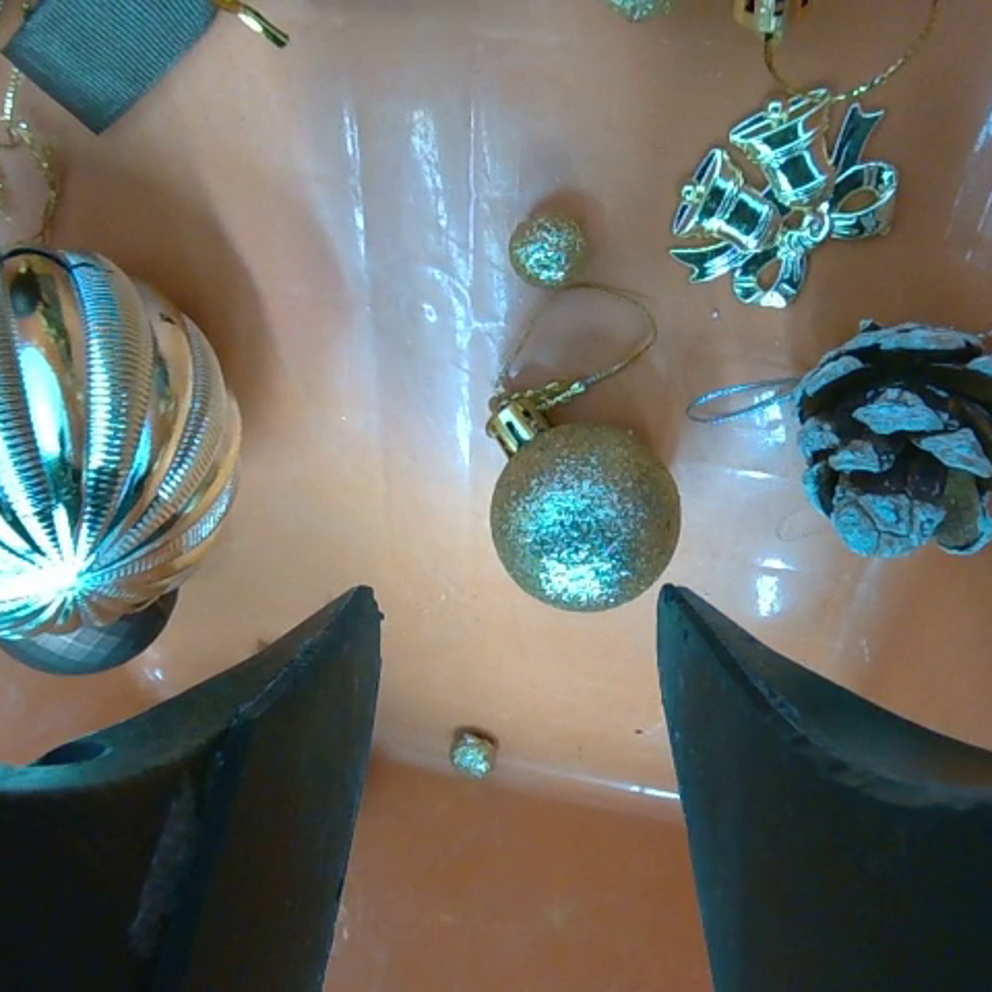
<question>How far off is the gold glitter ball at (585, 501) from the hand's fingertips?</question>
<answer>0.024 m</answer>
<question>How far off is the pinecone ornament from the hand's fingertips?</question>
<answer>0.073 m</answer>
